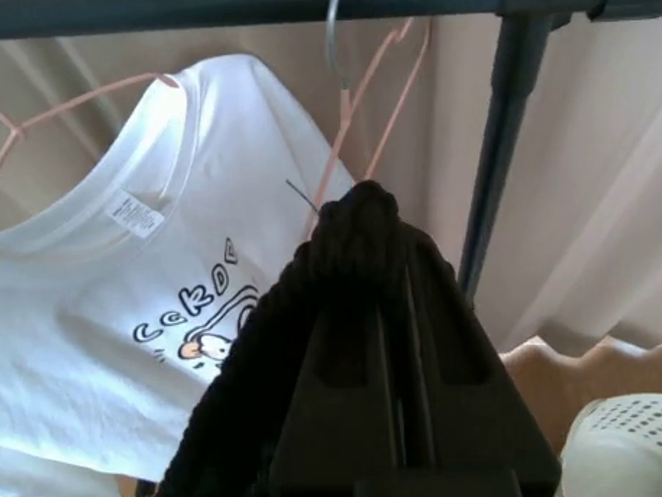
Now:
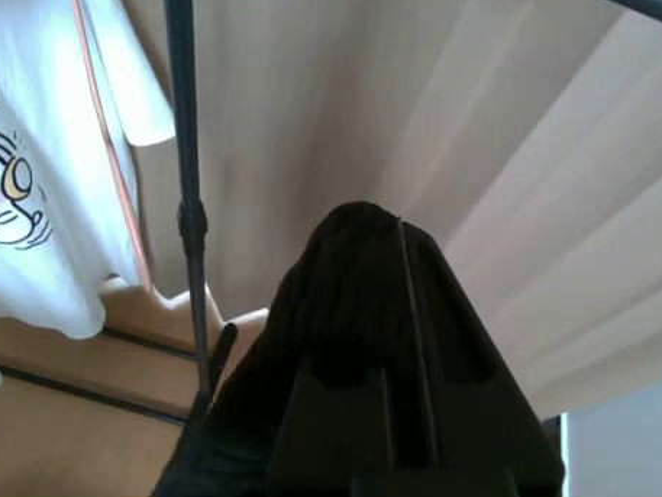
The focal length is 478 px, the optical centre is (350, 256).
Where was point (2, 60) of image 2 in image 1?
[235, 222]
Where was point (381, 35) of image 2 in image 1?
[597, 57]
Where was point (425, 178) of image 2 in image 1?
[651, 176]
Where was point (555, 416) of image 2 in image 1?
out of view
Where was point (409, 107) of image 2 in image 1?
[640, 119]
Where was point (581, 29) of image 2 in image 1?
out of view
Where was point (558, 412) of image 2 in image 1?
out of view
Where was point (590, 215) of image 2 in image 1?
out of view
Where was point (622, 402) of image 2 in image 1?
out of view
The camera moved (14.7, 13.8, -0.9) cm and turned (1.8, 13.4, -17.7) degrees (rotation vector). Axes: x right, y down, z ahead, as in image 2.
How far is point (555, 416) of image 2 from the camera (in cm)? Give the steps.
In image 1: out of view, so can't triangulate
Depth ≈ 136.9 cm
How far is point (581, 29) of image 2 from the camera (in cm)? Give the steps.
In image 1: out of view, so can't triangulate
Depth ≈ 48.1 cm
